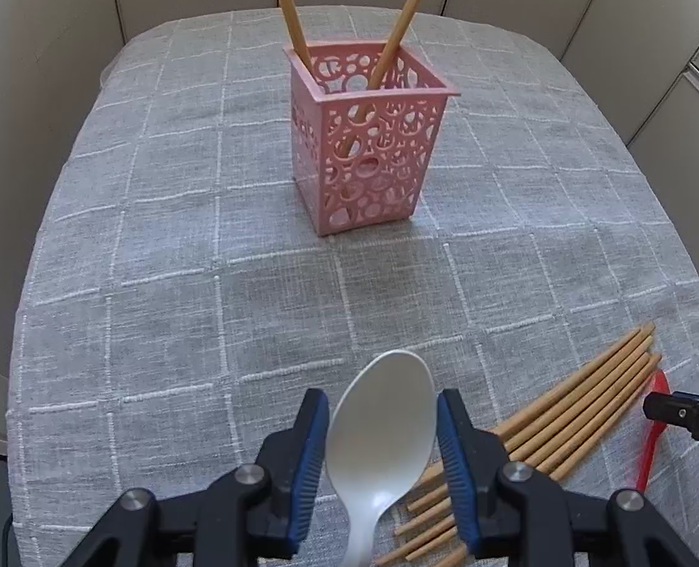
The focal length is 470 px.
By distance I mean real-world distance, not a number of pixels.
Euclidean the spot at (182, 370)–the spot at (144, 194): 13.6 centimetres
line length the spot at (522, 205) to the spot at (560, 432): 17.8 centimetres
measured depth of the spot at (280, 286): 22.3 centimetres
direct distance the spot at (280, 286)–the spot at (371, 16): 38.8 centimetres
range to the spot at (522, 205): 28.6 centimetres
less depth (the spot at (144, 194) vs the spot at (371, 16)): the spot at (144, 194)
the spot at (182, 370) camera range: 19.4 centimetres
